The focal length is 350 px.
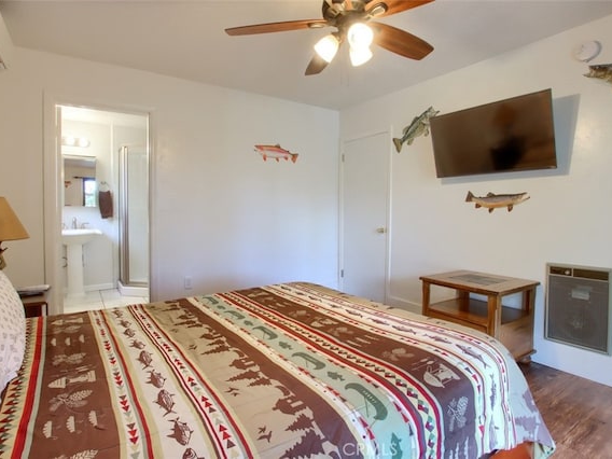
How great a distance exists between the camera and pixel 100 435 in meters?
0.78

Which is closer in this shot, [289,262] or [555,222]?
[555,222]

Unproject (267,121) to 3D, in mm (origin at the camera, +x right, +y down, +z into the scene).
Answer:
(-431, -1210, 3897)

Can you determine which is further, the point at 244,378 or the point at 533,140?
the point at 533,140

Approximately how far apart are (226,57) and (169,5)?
0.77 m

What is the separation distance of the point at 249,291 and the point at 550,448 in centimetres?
167

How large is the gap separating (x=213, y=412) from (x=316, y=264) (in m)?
3.46

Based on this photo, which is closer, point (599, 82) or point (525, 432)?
point (525, 432)

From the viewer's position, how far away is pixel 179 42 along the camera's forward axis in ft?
8.56

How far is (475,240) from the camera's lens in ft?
10.2

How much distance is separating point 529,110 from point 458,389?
2.28m

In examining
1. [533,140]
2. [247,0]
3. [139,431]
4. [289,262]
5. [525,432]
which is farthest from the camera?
[289,262]

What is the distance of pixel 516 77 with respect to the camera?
9.18 ft

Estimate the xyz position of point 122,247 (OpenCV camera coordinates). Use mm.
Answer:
(-2563, 248, 4807)

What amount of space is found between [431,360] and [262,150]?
3.12 m

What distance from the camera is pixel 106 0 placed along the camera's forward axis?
2.08 metres

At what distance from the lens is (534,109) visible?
253 centimetres

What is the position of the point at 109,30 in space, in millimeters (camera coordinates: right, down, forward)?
(-1388, -1401, 2430)

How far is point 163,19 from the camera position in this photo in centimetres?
230

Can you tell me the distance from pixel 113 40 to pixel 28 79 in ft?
2.63

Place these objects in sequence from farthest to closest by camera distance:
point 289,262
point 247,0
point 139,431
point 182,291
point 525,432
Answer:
point 289,262 > point 182,291 > point 247,0 > point 525,432 > point 139,431

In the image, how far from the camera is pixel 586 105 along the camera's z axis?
8.07 ft

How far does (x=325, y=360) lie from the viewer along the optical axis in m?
1.21
